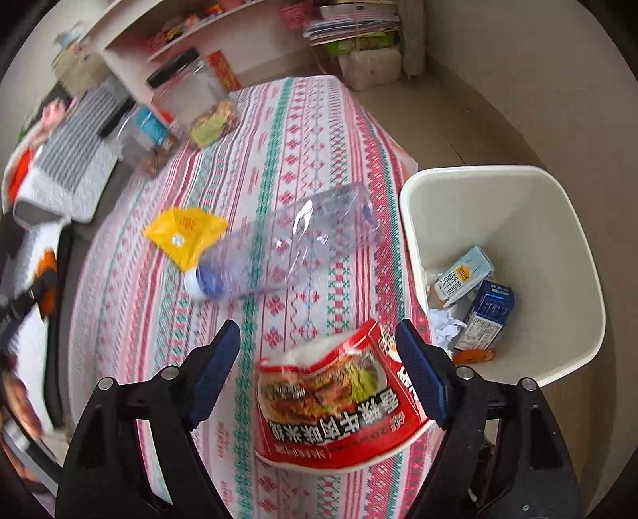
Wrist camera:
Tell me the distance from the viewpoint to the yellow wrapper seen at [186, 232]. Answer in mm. Depth: 274 millimeters.
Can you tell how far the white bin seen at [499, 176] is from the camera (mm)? Looks like 212 millimeters.
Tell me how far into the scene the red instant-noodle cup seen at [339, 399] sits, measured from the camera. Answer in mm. Around 126 millimeters.
